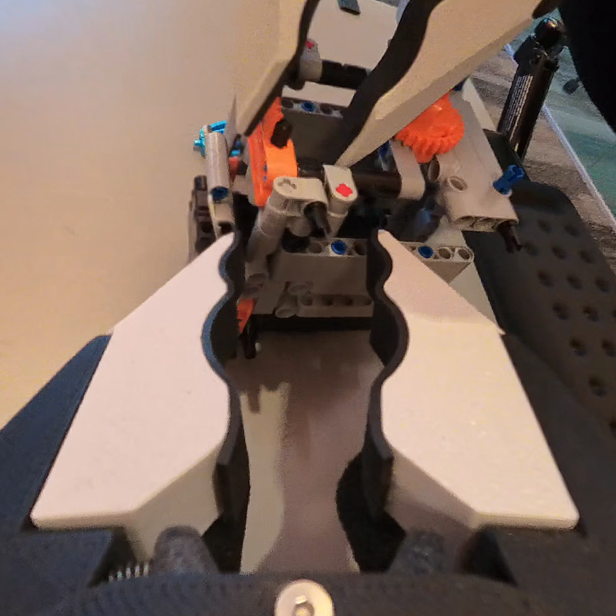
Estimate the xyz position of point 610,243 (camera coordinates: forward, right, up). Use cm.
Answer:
(180.2, 115.7, 25.4)

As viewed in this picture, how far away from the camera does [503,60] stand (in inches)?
90.68

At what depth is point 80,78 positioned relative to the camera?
24.2 centimetres

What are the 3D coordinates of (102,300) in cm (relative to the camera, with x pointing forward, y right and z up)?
(18.8, -8.2, 0.4)

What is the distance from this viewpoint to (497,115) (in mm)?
1972

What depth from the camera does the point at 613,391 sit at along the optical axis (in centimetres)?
24.1

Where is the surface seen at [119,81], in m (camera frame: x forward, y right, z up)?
(0.252, -0.103, 0.125)

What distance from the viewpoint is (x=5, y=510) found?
64mm

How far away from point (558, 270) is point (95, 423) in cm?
27.5

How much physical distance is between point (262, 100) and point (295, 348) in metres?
0.12

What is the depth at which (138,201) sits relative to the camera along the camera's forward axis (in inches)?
8.56

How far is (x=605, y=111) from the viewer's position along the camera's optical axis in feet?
0.99

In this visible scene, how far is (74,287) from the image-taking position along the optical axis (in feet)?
0.61

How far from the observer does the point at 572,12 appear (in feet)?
0.82
